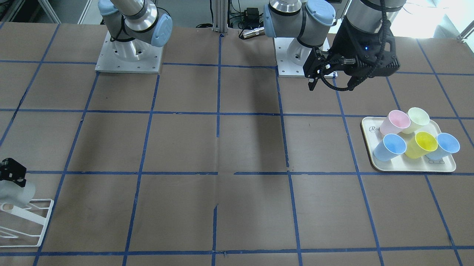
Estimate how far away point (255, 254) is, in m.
0.736
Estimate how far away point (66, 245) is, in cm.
72.0
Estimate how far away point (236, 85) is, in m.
1.041
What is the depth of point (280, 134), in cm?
94.2
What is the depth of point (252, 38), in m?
1.171
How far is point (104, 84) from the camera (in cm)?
101.9
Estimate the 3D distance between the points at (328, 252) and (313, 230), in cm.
6.9
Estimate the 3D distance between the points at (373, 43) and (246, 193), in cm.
56.2
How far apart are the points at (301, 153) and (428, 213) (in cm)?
43.4
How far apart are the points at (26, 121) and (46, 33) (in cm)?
47.7
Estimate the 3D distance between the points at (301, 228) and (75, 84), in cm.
98.1
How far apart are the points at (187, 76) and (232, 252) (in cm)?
67.9
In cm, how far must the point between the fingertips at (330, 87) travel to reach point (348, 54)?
12.8
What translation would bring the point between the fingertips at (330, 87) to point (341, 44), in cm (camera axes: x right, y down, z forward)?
-2.3, -5.4, -12.2
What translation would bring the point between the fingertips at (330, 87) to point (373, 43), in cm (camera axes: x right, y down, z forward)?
1.1, -4.1, -16.5
